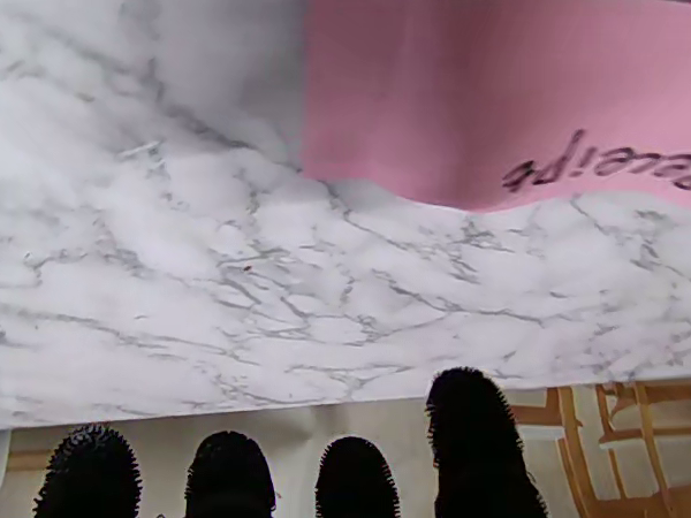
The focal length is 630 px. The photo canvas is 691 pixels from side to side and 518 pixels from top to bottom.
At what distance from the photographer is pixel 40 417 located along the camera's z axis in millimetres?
483

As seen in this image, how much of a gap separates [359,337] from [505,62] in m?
0.222

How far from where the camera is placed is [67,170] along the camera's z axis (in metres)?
0.183

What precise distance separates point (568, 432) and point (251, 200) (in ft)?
1.995

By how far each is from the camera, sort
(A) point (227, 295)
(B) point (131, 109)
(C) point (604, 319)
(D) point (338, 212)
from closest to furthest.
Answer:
(B) point (131, 109)
(D) point (338, 212)
(A) point (227, 295)
(C) point (604, 319)

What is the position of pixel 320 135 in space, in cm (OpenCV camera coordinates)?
(-0.6, -3.3, 17.1)

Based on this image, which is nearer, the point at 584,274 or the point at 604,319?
the point at 584,274

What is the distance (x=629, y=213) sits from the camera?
0.226m

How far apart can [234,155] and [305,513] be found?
0.475 metres

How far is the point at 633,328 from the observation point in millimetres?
367

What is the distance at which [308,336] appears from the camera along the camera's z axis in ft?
1.121

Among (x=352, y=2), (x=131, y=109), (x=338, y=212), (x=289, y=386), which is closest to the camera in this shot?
(x=352, y=2)

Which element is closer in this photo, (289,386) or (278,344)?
(278,344)

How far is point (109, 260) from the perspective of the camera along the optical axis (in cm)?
23.8

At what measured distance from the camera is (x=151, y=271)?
249 millimetres

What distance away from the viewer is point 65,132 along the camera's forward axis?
166 millimetres

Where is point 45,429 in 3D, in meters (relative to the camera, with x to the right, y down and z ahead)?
(-0.252, 0.145, 0.539)

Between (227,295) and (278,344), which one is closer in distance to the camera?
(227,295)

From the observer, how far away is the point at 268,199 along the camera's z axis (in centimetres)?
20.4

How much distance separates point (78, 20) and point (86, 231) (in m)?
0.097

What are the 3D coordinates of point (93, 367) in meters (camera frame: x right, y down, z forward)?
(-0.144, 0.063, 0.368)

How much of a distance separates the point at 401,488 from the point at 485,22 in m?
0.565

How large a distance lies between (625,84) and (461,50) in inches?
1.84
